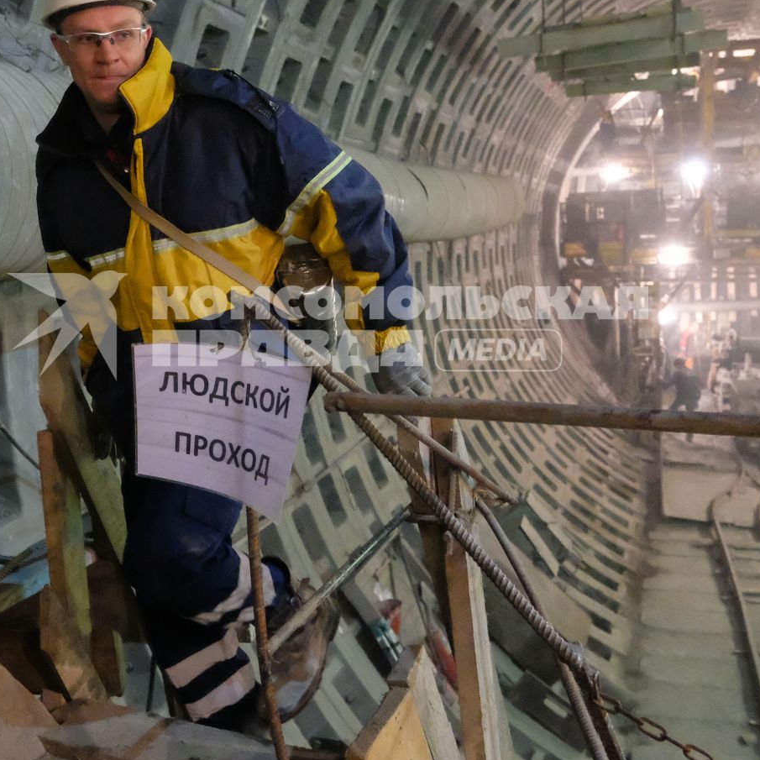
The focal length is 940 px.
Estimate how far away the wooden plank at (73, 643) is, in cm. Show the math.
Endpoints: (49, 587), (80, 700)
True size ≈ 32.6 cm
Apparent size = √((80 - 49)² + (700 - 587)²) = 117 px
Depth = focal length × true size / apparent size = 940 × 32.6 / 117 = 261.9 cm
